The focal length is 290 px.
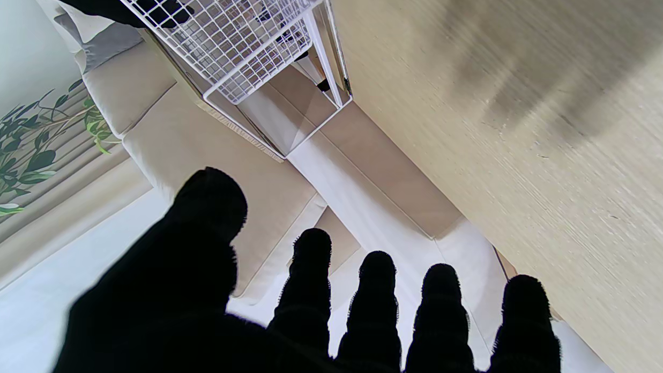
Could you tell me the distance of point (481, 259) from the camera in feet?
1.592

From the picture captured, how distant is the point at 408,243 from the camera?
49.2 centimetres

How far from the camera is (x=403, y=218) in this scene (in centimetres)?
49.8

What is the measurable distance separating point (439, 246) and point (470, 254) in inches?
2.13

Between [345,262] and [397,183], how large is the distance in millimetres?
167

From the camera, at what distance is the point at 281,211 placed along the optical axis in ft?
1.760

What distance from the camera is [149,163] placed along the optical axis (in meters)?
0.562

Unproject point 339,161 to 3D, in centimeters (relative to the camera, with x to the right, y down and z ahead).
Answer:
(1.6, -4.6, 52.5)

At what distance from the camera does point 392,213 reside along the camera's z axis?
50.2 cm

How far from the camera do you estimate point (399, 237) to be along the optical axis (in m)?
0.495

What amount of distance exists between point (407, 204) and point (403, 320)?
0.193 metres

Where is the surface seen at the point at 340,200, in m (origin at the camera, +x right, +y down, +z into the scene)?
(0.017, 0.025, 0.514)

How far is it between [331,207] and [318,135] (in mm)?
132

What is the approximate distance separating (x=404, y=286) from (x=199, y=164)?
434 millimetres

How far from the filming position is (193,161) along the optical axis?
562mm

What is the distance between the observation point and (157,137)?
0.577 metres

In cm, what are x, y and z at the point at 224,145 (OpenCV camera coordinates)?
(-20.4, -7.9, 56.9)

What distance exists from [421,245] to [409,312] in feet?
0.374
